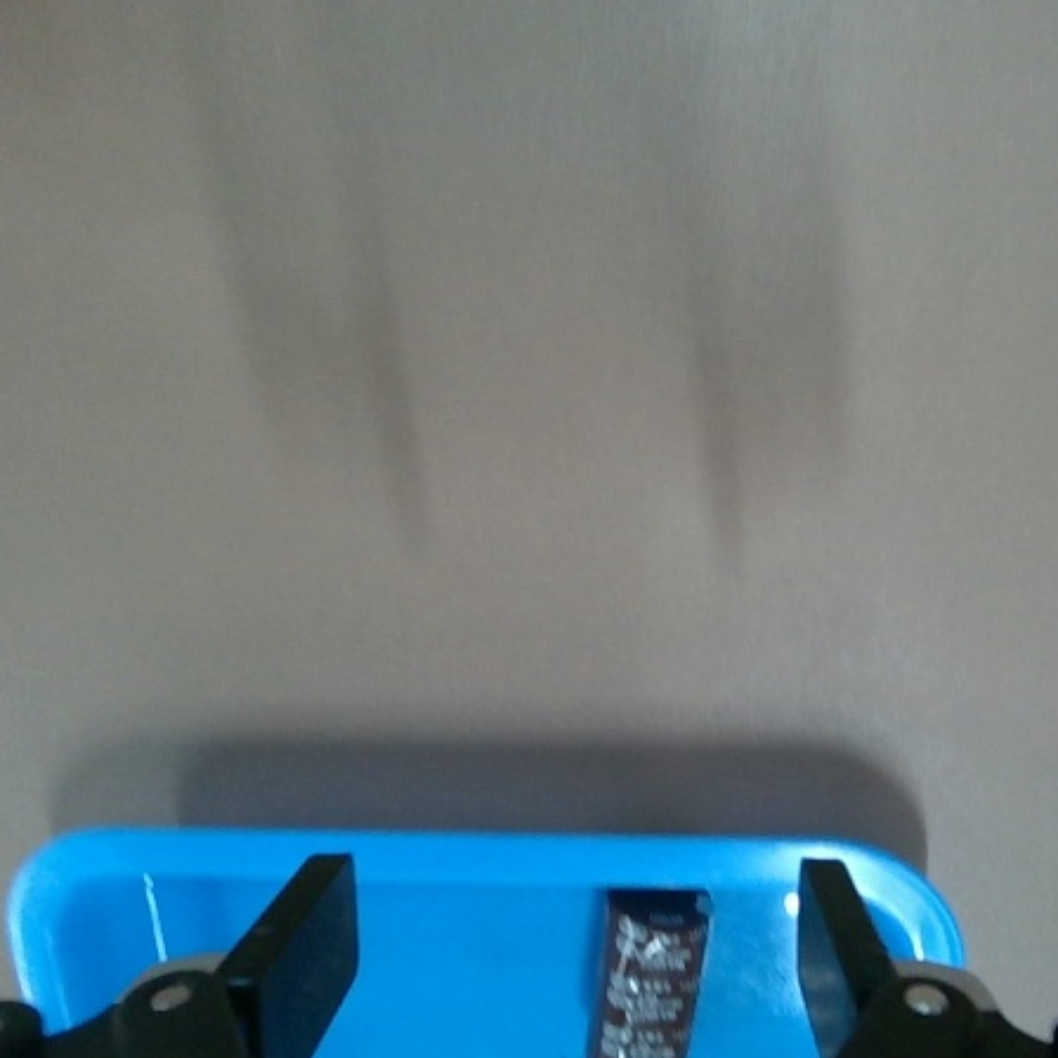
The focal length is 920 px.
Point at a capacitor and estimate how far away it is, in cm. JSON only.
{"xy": [650, 993], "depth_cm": 24.4}
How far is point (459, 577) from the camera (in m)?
0.250
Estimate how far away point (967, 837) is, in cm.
25.6
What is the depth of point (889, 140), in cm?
21.3
